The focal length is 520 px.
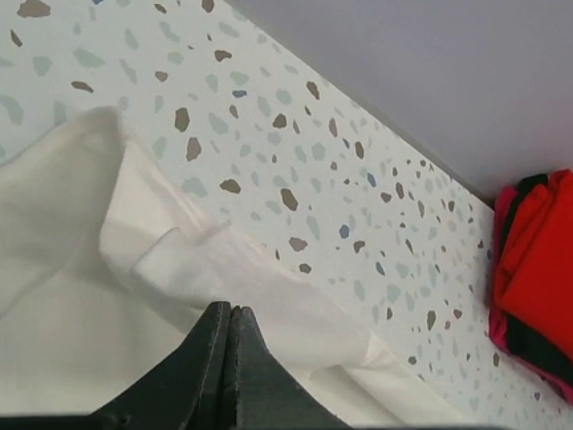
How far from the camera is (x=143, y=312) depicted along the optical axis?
0.305 meters

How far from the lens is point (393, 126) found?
0.617 metres

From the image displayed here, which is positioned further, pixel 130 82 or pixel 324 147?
pixel 324 147

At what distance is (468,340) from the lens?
581 millimetres

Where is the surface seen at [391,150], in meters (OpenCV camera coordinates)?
(0.114, -0.070, 0.572)

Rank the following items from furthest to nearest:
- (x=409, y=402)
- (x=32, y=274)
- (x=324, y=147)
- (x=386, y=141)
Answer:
(x=386, y=141), (x=324, y=147), (x=409, y=402), (x=32, y=274)

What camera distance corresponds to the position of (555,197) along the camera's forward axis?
662 mm

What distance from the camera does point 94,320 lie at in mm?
284

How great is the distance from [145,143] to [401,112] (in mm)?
360

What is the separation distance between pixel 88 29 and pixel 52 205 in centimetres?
12.8

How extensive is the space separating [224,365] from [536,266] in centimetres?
60.2

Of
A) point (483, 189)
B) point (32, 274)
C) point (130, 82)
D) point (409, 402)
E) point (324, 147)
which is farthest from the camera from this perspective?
point (483, 189)

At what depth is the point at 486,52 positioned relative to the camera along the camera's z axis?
519mm

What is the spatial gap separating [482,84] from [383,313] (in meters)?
0.270

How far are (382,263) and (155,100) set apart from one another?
265 millimetres

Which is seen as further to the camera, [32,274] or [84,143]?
[84,143]

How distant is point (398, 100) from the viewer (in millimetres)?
596

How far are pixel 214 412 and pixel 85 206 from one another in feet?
0.796

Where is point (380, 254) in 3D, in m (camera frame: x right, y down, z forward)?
(0.090, 0.038, 0.505)

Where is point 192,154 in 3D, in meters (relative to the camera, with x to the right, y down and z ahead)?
(-0.068, -0.043, 0.371)

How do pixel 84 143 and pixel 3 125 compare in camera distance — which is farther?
pixel 84 143

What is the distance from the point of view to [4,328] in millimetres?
251

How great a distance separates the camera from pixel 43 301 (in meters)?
0.268
